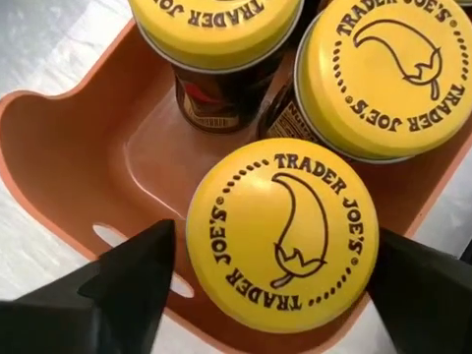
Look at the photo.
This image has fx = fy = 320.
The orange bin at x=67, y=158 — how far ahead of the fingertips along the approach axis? ~4.0 centimetres
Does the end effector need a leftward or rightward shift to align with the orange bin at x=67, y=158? left
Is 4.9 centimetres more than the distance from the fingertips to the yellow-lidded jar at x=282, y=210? yes
